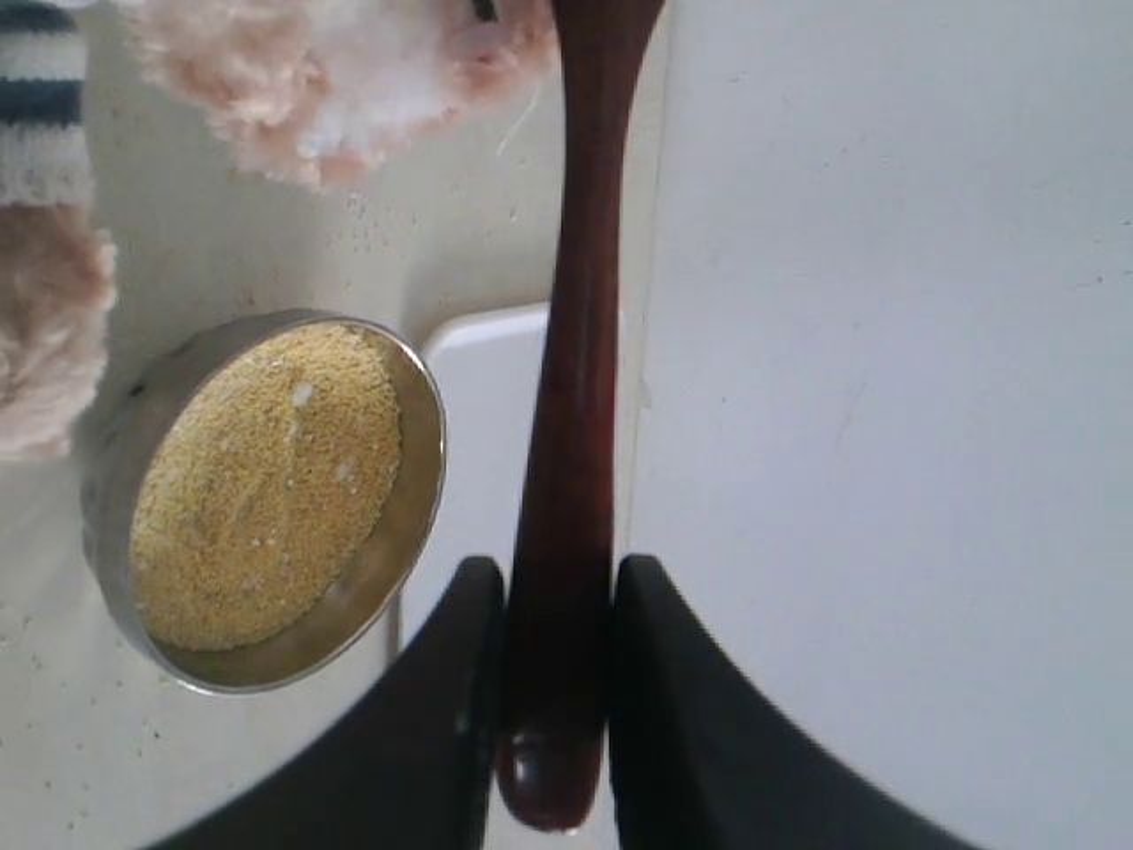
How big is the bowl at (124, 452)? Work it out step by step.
Physical span ≈ 13.2 cm
Opposite edges: (144, 655), (382, 328)
Span in the image = √((382 − 144)² + (655 − 328)²) = 404 px
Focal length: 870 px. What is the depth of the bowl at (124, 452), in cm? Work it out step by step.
Depth = focal length × physical span ÷ span in the image = 870 × 13.2 ÷ 404 = 28.4 cm
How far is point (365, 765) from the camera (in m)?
0.07
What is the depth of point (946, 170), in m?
0.46
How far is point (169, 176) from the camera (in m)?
0.30
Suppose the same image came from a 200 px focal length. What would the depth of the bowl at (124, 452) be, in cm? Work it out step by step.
Depth = focal length × physical span ÷ span in the image = 200 × 13.2 ÷ 404 = 6.5 cm
